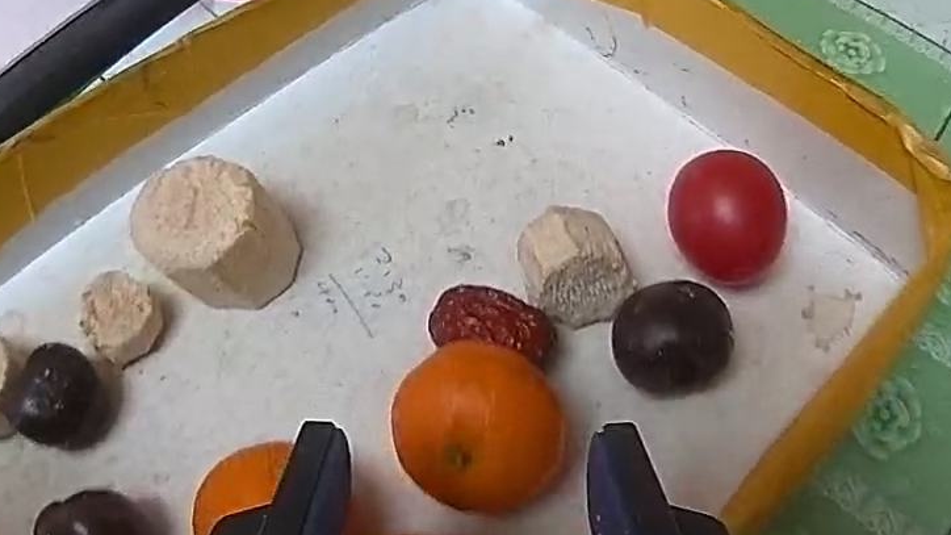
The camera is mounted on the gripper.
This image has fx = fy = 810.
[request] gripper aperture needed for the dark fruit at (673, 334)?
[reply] 0.03 m.
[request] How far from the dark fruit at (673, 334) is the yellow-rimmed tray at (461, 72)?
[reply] 0.11 m.
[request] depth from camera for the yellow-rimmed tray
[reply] 0.24 m.
